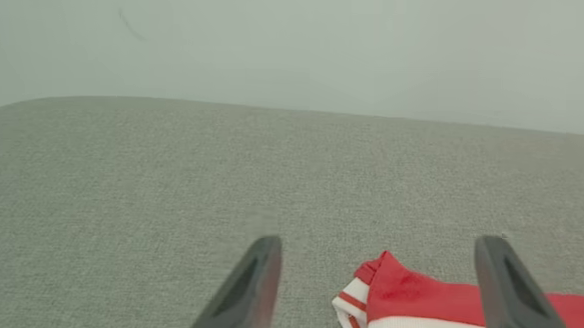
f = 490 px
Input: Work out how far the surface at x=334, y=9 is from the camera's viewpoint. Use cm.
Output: 58.0 cm, roughly.
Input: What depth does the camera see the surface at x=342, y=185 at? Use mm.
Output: Maybe 337 mm.
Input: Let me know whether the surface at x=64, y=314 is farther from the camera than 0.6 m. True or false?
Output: False.
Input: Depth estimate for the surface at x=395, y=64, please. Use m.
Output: Around 0.602 m.
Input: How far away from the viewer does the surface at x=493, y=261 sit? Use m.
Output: It's 0.088 m away.
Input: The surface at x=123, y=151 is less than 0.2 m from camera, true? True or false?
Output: False.
